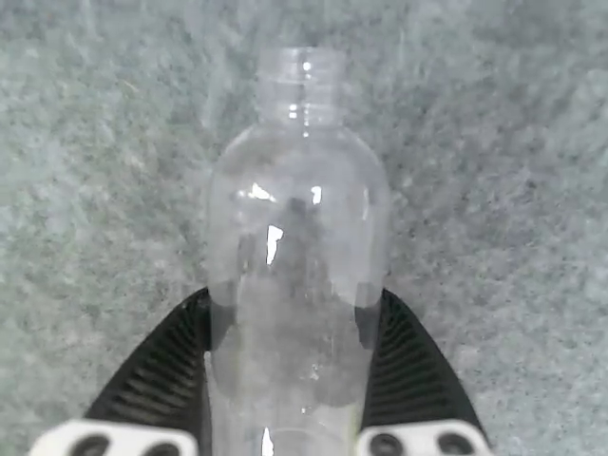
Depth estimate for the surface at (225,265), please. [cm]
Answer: It's roughly 12 cm from the lens.
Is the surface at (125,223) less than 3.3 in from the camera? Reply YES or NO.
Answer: NO.
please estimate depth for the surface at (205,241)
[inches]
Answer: Its depth is about 5 in.
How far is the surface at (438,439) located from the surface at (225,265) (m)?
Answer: Close to 0.07 m.
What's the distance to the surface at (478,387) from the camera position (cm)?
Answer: Roughly 15 cm from the viewpoint.
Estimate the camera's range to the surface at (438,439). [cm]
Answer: 8 cm or so.
